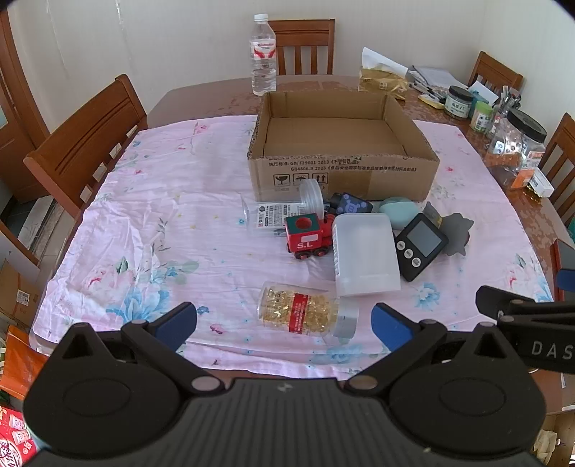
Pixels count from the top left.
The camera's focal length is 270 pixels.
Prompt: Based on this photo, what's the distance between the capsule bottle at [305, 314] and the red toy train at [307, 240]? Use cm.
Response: 8.6 cm

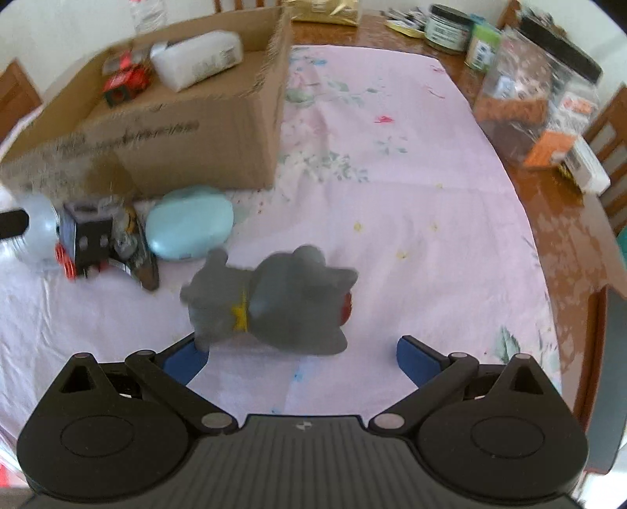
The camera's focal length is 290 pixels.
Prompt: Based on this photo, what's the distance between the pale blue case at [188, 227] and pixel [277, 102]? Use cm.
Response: 11.2 cm

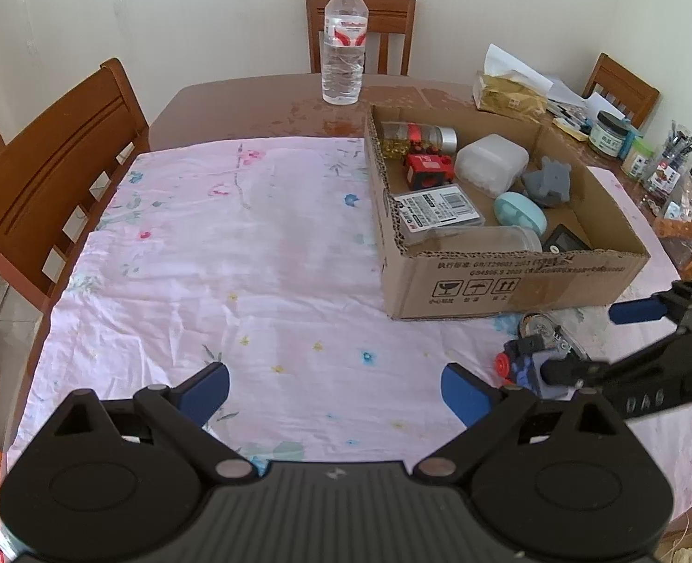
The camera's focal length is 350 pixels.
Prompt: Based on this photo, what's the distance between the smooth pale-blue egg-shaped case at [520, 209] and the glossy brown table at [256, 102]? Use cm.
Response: 45.0 cm

